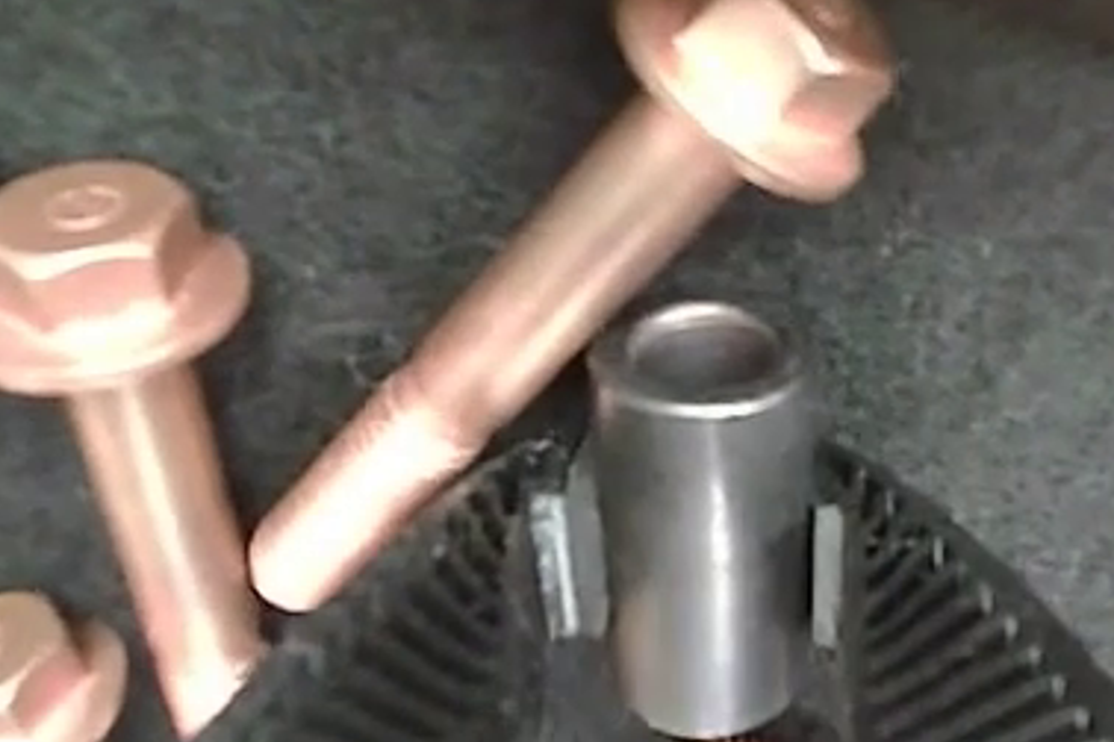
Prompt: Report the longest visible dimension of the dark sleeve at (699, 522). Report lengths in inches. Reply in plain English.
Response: Physically, the dark sleeve at (699, 522) is about 1.6in in length.

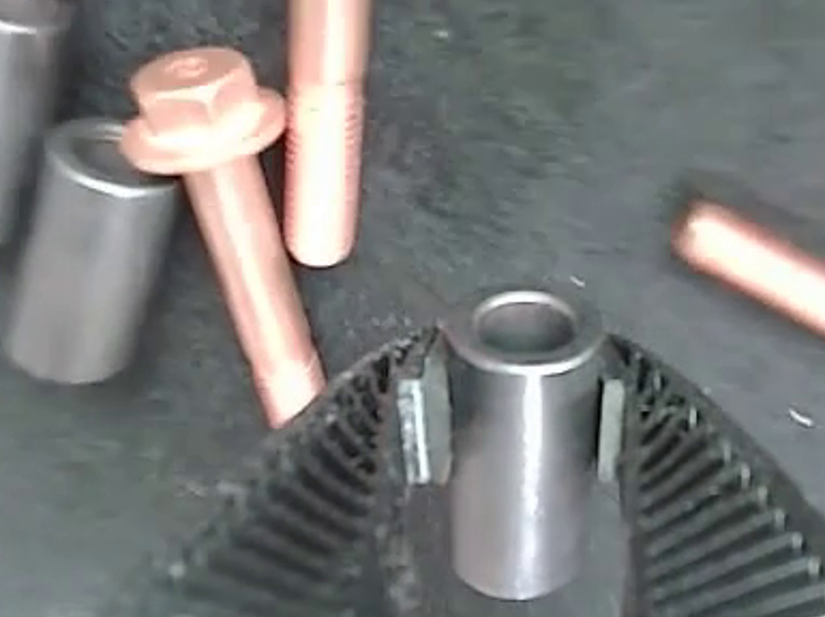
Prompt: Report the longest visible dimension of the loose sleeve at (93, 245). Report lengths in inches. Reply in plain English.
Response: Physically, the loose sleeve at (93, 245) is about 1.6in in length.

